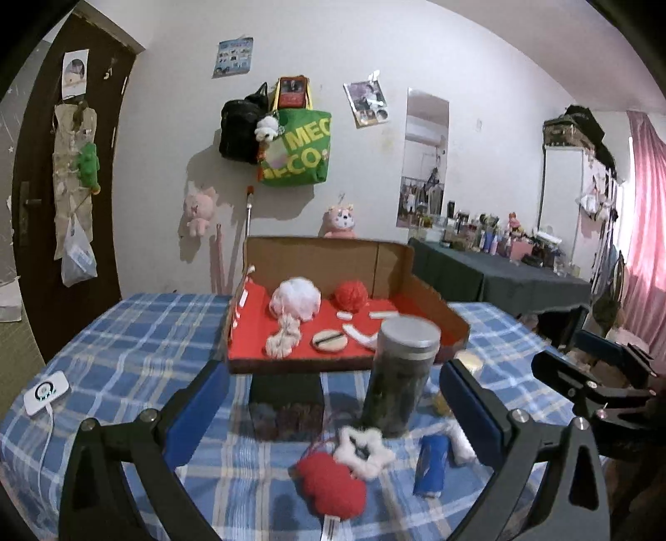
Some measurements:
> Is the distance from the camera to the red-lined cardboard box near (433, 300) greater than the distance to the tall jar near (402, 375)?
Yes.
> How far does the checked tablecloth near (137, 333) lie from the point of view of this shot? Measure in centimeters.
Around 35.5 cm.
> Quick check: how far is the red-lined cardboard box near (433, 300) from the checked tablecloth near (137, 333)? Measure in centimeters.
~55.3 cm
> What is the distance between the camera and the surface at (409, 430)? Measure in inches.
9.8 in or so.
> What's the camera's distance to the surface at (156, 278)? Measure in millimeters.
Around 1289 mm.
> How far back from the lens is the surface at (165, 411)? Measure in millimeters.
Depth: 64 mm.
